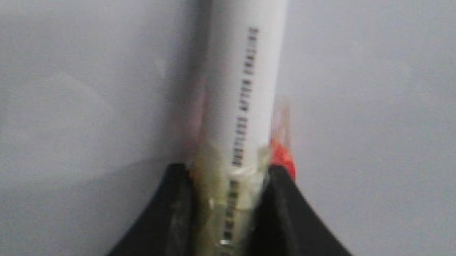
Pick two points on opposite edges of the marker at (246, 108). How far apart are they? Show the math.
Actual size ≈ 1.3 cm
Opposite edges: (206, 104), (272, 112)
Apparent size = √((272 − 206)² + (112 − 104)²) = 66 px
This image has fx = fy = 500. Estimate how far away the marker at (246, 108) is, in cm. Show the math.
Distance = focal length × actual size ÷ apparent size = 500 × 1.3 ÷ 66 = 9.8 cm
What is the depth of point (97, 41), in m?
0.109
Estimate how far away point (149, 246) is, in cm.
7.9
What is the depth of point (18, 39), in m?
0.104
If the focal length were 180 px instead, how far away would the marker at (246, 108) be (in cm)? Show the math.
Distance = focal length × actual size ÷ apparent size = 180 × 1.3 ÷ 66 = 3.5 cm
